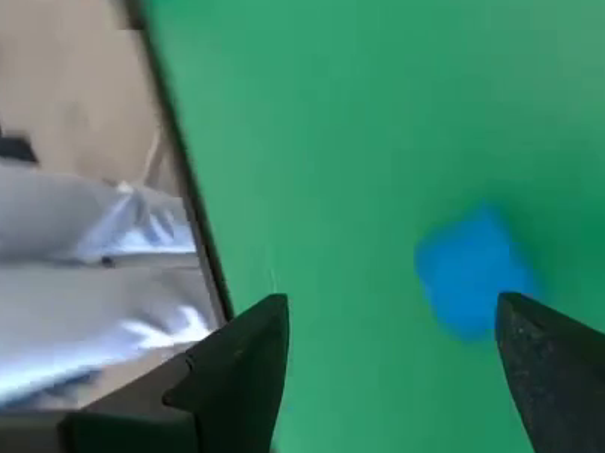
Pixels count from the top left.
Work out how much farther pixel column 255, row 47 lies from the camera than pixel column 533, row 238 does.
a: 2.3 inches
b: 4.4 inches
a: 2.3 inches
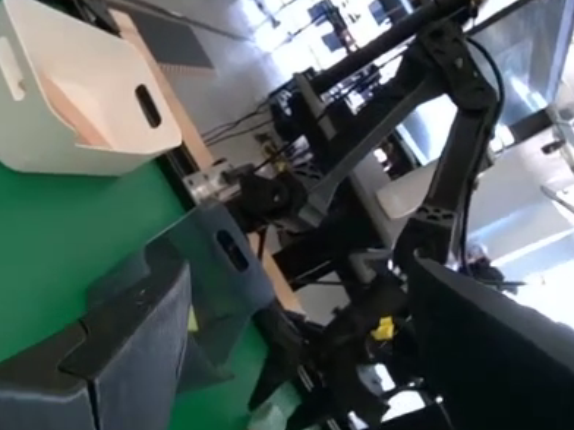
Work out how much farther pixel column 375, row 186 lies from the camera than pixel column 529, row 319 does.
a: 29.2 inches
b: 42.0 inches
b: 42.0 inches
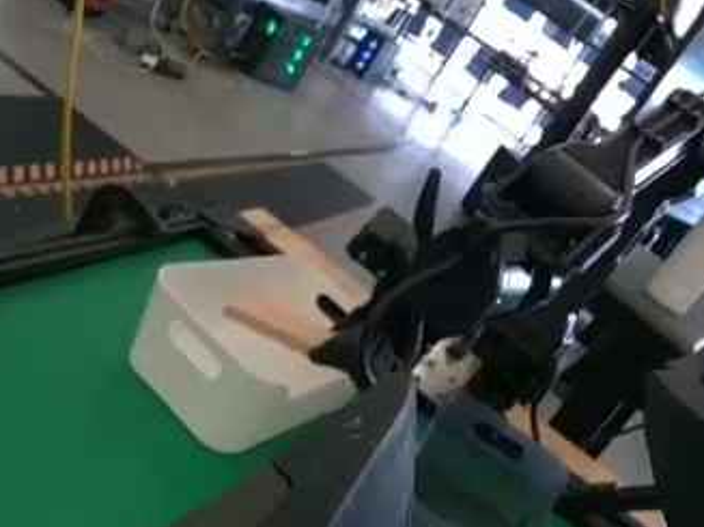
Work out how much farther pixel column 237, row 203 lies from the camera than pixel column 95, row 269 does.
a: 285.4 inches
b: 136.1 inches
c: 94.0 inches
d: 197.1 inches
c: 94.0 inches
